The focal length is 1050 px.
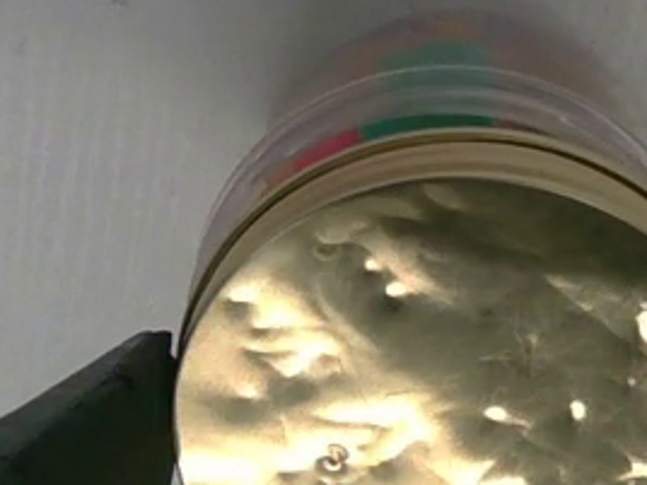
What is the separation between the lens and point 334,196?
0.132 meters

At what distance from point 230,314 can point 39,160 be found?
101 millimetres

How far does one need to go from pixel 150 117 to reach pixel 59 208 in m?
0.029

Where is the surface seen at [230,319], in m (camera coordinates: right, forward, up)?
(-0.011, 0.139, -0.010)

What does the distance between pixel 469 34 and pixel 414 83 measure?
0.042m

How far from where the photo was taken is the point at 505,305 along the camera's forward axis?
0.133 metres

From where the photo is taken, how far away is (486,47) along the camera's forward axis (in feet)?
0.610

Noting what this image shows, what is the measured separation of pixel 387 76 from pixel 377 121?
0.023 m

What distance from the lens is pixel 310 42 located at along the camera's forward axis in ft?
0.680

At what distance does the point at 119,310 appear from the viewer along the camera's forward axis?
0.772ft

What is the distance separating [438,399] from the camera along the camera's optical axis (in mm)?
139

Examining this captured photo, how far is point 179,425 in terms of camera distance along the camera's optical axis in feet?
0.475

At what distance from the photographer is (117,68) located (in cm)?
21.5

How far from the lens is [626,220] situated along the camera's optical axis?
0.419 feet

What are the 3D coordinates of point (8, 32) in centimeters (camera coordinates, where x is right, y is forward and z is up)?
(-6.1, 21.5, 4.2)

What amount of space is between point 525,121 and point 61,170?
11.6 cm

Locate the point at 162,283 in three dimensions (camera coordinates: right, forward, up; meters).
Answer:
(-0.033, 0.232, -0.009)
